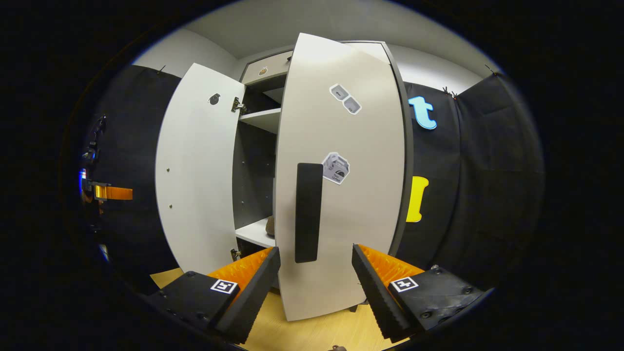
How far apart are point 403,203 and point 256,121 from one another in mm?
553

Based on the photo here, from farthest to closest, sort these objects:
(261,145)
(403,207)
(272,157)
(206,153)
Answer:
(272,157), (261,145), (206,153), (403,207)

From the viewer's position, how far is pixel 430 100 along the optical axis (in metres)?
0.705

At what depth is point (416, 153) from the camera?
2.550 ft

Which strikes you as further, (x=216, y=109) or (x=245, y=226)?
(x=245, y=226)

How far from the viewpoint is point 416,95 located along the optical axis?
73.9cm

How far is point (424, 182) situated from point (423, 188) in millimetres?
41

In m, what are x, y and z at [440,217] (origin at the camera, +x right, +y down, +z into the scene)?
(0.846, 0.285, 0.739)

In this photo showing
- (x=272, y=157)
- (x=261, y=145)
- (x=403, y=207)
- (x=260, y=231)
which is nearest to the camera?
(x=403, y=207)

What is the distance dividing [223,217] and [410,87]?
1361mm

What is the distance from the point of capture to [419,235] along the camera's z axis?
0.793 meters

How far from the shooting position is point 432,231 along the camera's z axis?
2.497 ft

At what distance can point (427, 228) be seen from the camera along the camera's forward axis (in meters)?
0.775

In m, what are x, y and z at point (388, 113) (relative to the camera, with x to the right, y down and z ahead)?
(0.155, -0.156, 0.268)

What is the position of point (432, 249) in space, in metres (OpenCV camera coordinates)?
(0.859, 0.575, 0.759)

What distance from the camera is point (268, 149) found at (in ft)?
2.237

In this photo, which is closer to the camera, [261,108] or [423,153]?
[261,108]

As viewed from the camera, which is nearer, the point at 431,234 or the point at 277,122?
the point at 277,122

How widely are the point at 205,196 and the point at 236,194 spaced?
5.38 inches

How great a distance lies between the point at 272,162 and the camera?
72.0cm

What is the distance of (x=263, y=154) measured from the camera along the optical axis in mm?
645

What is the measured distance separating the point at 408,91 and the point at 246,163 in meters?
1.126

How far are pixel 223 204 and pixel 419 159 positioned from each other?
1017 millimetres
